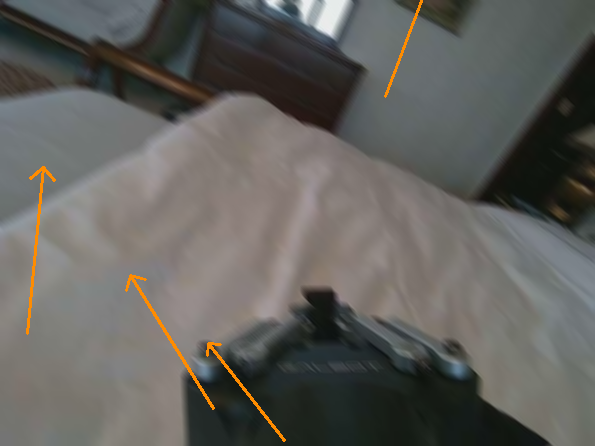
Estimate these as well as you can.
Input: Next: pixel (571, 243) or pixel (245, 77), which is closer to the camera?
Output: The closer one is pixel (571, 243).
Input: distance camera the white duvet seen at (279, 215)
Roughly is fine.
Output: It's 0.6 m away.
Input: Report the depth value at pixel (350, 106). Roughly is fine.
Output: Somewhere near 3.2 m.
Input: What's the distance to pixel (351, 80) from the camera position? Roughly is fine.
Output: Its depth is about 2.6 m.
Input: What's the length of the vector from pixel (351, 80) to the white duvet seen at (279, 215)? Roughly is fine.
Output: It's about 2.3 m.
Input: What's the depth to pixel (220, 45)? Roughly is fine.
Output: Close to 2.6 m.
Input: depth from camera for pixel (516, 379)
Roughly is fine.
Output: 0.5 m, roughly.
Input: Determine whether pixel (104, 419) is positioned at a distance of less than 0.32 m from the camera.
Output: Yes
